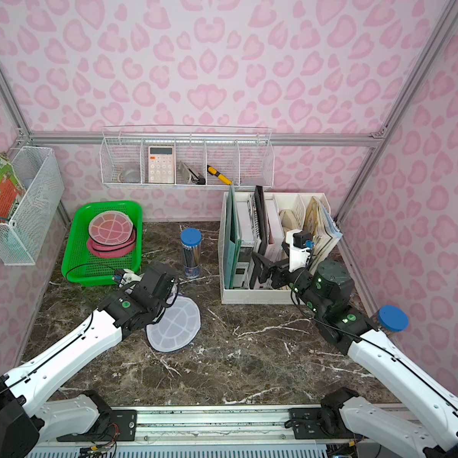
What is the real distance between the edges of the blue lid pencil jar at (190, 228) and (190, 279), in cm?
21.3
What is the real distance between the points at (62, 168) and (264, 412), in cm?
105.5
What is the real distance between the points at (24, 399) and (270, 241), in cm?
63.0
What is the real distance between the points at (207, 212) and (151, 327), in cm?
62.1
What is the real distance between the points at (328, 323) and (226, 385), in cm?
39.2
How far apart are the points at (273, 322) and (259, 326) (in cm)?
4.9
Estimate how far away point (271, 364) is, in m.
0.848
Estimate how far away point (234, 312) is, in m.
0.959
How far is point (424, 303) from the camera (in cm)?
83.8
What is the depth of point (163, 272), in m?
0.583
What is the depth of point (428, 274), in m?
0.834
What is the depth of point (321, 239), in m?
0.826
